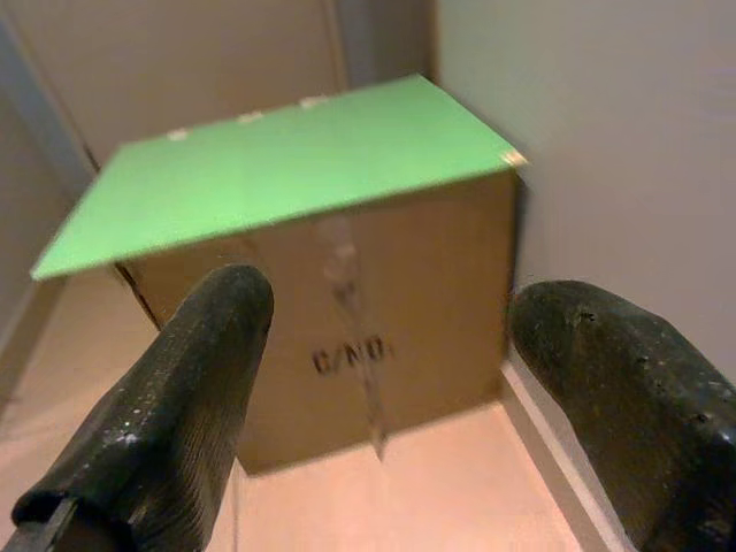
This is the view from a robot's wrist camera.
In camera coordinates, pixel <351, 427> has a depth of 82.1 cm.
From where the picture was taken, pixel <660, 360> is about 6.5 cm away.
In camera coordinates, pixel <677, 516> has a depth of 6.3 cm.
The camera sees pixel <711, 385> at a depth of 6.1 cm.
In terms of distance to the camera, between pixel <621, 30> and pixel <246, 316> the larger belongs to pixel <621, 30>.
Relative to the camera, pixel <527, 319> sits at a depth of 9.7 cm.
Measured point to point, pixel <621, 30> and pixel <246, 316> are 43.0 cm apart.
